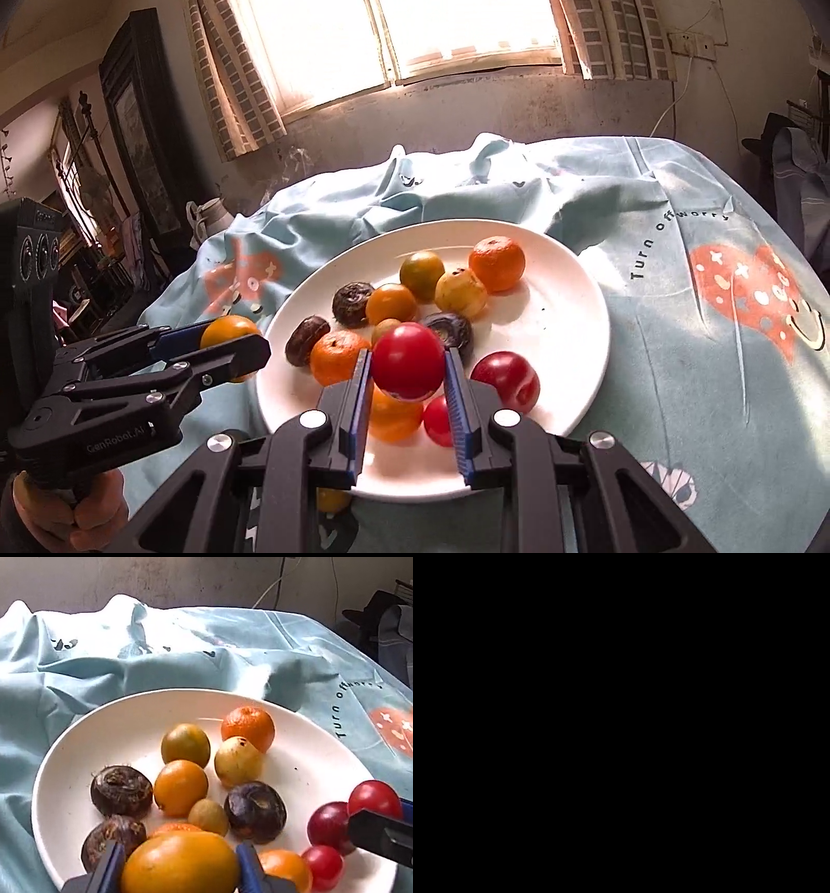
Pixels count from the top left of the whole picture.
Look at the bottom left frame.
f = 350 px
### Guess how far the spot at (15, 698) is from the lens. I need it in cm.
About 27.4 cm.

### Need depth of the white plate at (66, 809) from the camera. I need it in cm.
I'd say 20.7 cm.

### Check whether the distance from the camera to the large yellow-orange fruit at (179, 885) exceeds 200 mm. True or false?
false

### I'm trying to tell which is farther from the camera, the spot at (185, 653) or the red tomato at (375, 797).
It's the spot at (185, 653).

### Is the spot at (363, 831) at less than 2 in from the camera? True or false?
false

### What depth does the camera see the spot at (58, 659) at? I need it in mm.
That's 394 mm.

